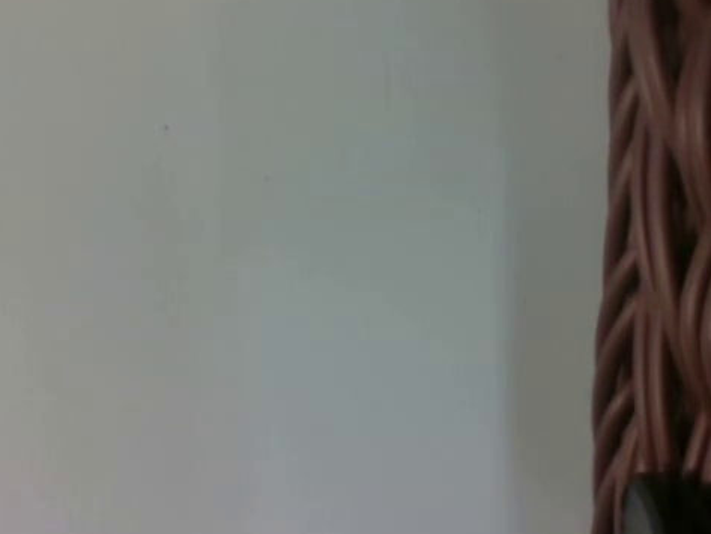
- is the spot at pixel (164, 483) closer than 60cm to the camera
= Yes.
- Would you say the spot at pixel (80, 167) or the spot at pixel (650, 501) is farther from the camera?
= spot at pixel (80, 167)
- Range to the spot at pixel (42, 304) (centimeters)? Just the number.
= 23.5
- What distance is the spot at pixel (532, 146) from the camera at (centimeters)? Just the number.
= 28.5
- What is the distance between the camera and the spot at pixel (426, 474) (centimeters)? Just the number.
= 28.5
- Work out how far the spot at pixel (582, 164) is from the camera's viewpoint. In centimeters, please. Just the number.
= 29.2
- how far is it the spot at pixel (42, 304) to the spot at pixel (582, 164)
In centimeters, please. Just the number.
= 16.7
